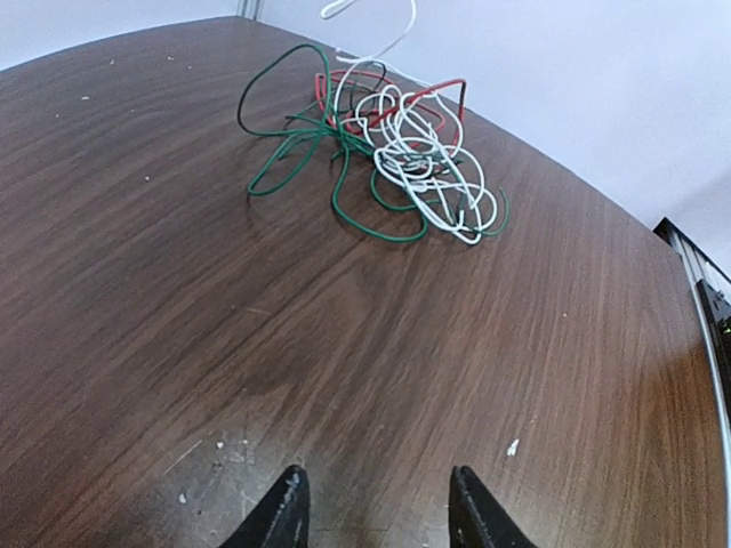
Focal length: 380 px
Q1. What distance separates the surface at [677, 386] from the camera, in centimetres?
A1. 20.4 cm.

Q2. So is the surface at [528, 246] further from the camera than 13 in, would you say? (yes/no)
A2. No.

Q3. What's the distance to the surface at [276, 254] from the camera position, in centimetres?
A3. 17.2 cm.

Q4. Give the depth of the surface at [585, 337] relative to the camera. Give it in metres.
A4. 0.203 m.

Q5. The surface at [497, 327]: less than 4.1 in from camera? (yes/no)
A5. No.

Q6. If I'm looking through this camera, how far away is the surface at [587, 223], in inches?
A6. 12.3 in.

